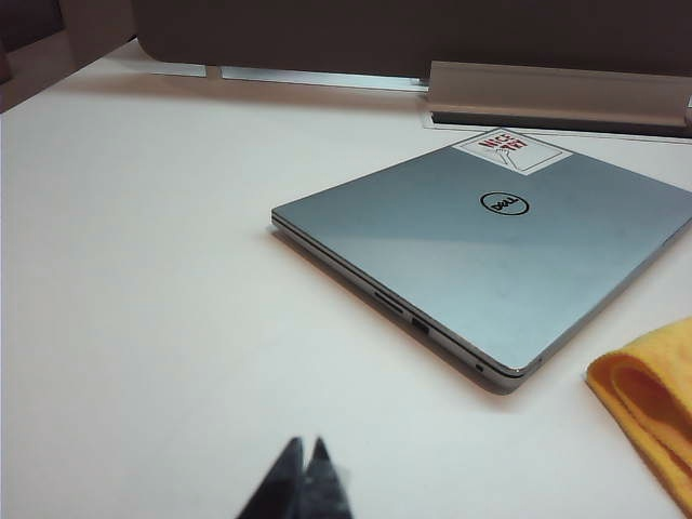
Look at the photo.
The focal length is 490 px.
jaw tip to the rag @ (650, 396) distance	0.237 meters.
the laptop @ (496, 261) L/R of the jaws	Right.
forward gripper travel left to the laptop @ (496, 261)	0.236 meters.
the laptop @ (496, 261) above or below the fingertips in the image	Above.
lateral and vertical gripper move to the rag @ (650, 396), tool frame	0.164 meters to the right, 0.110 meters down.
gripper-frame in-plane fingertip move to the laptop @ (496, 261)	0.106 meters to the right, 0.087 meters down.
